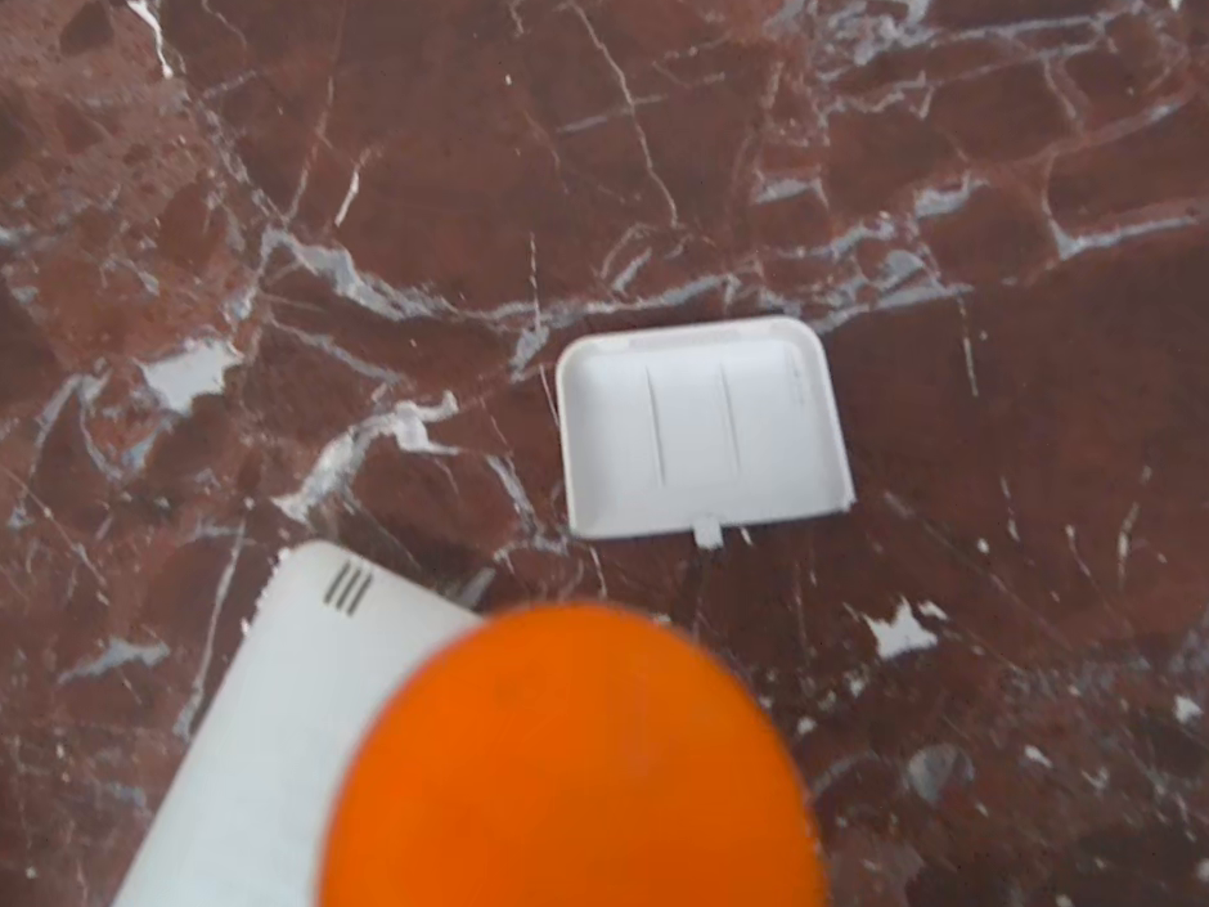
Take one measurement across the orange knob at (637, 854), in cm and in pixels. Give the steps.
Actual size ~ 3.9 cm
Opposite edges: (324, 854), (817, 854)
Size in pixels = 817 - 324 = 493 px
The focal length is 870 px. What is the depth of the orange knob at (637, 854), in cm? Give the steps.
Depth = focal length * actual size / size in pixels = 870 * 3.9 / 493 = 6.9 cm
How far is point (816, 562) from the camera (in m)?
0.17
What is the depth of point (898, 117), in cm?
20.9
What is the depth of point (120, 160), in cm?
21.5
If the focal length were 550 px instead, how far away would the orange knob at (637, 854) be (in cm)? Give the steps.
Depth = focal length * actual size / size in pixels = 550 * 3.9 / 493 = 4.4 cm
